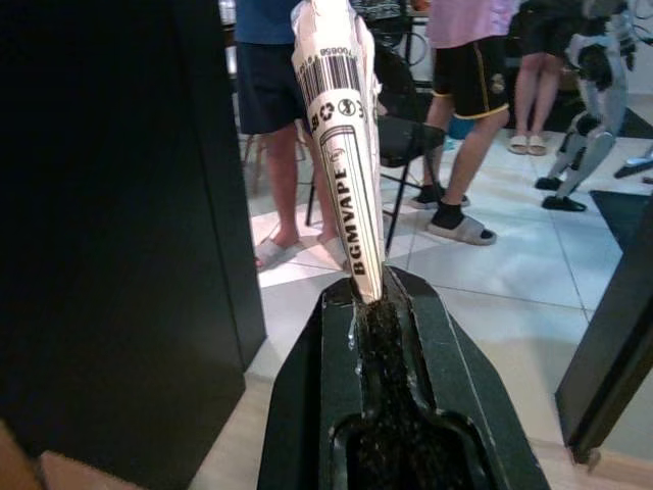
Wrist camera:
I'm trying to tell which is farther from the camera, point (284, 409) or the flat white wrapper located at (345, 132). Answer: flat white wrapper located at (345, 132)
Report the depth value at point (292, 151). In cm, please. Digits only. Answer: 129.3
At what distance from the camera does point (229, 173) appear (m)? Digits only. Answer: 0.844
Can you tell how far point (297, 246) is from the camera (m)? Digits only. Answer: 1.522
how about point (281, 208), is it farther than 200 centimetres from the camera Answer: Nope.
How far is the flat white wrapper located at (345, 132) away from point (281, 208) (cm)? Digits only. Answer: 134.6
